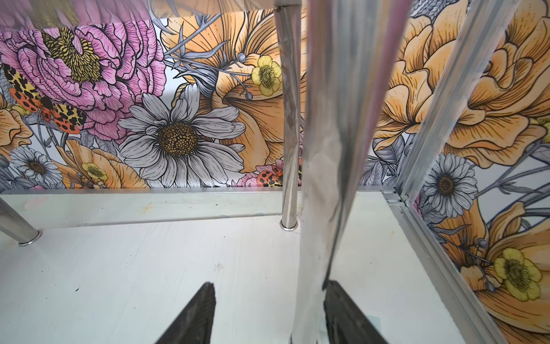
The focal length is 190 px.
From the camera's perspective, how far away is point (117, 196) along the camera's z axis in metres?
0.52

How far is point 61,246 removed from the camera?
0.33 m

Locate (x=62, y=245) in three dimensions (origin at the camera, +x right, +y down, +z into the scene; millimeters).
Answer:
(-354, 100, 329)

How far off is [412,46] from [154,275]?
21.61 inches

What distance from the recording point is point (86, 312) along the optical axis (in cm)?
24.7

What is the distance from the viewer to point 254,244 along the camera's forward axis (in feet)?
1.01

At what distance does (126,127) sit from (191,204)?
229mm

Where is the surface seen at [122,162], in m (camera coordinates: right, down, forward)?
(-0.397, -0.050, 0.519)

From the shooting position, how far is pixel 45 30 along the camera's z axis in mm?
357

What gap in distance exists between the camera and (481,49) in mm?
310

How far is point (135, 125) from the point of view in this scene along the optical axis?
454mm

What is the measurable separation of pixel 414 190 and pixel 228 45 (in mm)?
516

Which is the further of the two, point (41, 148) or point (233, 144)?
point (41, 148)

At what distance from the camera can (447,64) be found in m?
0.35

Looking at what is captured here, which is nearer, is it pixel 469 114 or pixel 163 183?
pixel 469 114

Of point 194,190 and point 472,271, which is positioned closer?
point 472,271

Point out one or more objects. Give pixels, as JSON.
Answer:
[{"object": "chrome leg", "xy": [321, 208]}]

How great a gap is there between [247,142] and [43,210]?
21.86 inches
